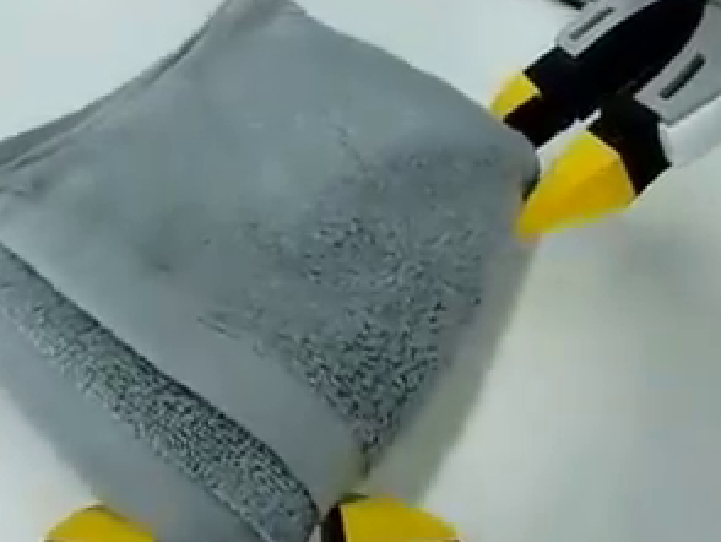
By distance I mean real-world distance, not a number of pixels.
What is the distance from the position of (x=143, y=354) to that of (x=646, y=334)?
0.667ft

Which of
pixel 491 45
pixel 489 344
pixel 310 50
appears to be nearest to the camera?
pixel 489 344

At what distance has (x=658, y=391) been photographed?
0.618 ft

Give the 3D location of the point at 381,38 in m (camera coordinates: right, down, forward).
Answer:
(0.018, -0.157, 0.329)

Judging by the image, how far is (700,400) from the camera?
7.48 inches

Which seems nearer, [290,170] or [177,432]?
[177,432]

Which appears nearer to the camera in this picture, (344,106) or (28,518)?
(28,518)

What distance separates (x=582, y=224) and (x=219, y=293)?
190 mm

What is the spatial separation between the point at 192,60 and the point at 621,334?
216mm

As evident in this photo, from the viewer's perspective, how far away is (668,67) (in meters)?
0.165

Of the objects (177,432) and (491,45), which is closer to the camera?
(177,432)

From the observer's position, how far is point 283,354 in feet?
0.385

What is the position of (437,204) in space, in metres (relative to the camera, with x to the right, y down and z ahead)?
(0.025, -0.021, 0.168)

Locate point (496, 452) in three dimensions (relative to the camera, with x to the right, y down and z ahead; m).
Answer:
(0.046, 0.058, 0.158)

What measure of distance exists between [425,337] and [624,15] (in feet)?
0.566

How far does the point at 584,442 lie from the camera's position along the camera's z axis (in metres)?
0.166

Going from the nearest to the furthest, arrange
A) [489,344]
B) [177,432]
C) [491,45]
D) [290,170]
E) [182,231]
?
[177,432], [182,231], [290,170], [489,344], [491,45]

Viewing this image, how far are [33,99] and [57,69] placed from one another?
1.27 inches

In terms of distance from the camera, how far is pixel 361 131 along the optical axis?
7.08 inches

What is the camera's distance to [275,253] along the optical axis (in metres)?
0.140

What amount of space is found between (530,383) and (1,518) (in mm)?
176

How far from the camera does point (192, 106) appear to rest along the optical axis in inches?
7.09

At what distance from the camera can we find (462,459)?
15.4cm
